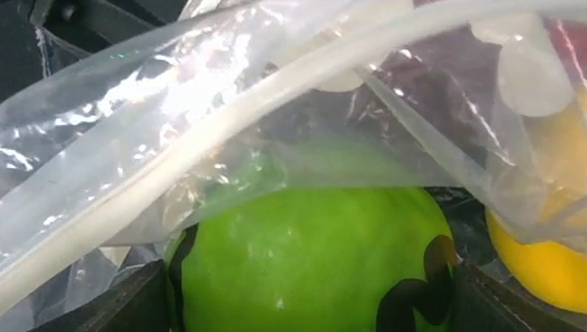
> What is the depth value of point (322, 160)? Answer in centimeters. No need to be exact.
13 cm
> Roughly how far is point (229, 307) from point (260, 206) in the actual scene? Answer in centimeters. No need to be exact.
2 cm
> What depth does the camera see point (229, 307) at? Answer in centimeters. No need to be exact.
12 cm
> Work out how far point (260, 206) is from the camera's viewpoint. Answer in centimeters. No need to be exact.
13 cm
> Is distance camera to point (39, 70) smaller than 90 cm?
Yes
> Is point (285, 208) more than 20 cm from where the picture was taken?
No
